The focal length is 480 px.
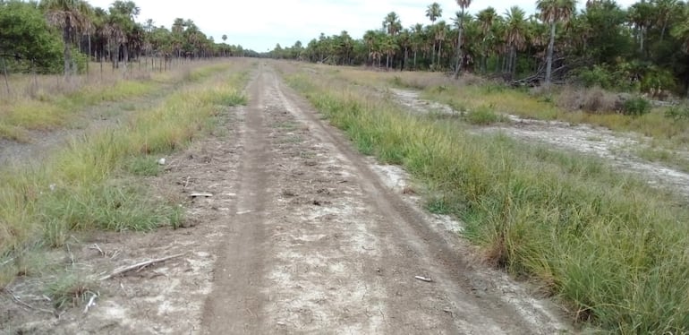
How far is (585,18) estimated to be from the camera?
160ft

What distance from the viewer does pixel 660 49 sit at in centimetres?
4656

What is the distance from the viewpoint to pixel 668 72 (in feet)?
141

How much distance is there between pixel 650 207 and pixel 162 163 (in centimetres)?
789

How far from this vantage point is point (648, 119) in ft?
74.4

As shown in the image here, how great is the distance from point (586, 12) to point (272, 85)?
1388 inches

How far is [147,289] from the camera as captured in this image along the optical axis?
171 inches

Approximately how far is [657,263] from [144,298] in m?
4.62

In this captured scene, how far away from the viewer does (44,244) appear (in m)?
5.03

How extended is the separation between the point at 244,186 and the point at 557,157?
8.41m

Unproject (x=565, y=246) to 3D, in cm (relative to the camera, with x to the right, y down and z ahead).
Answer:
(224, 81, 493)

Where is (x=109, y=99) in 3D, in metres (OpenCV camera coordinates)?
(-11.93, -3.43, 24.61)

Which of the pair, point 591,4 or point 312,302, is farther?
point 591,4

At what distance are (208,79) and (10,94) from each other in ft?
73.2

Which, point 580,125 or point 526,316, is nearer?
point 526,316

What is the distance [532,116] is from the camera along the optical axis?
985 inches

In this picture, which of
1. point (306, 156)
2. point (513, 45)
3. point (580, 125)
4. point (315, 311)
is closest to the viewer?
point (315, 311)

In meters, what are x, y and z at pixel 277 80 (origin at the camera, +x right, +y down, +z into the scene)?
(-6.21, -8.13, 45.16)

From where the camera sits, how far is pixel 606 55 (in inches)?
1923

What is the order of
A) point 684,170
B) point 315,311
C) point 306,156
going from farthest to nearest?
point 684,170 > point 306,156 > point 315,311

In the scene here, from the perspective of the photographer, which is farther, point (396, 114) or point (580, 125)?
point (580, 125)

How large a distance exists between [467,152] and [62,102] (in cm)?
1821

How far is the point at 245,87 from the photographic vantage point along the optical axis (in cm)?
3316
